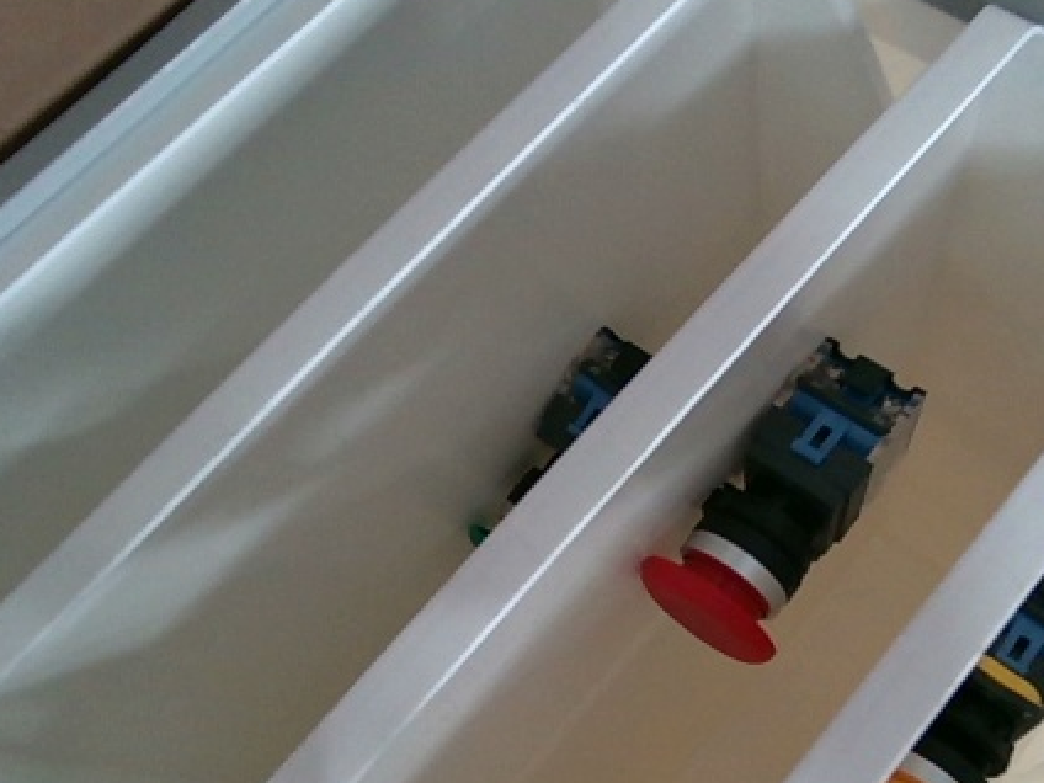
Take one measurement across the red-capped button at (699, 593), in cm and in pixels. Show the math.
Actual size ≈ 3.6 cm
Edges: (651, 557), (773, 648)
Size in the image = √((773 - 651)² + (648 - 557)²) = 152 px
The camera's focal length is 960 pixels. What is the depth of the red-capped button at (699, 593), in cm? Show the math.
Depth = focal length · actual size / size in the image = 960 · 3.6 / 152 = 22.7 cm
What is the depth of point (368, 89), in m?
0.24
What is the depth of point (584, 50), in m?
0.20
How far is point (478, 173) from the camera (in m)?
0.20
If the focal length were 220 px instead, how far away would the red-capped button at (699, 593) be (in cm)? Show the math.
Depth = focal length · actual size / size in the image = 220 · 3.6 / 152 = 5.2 cm
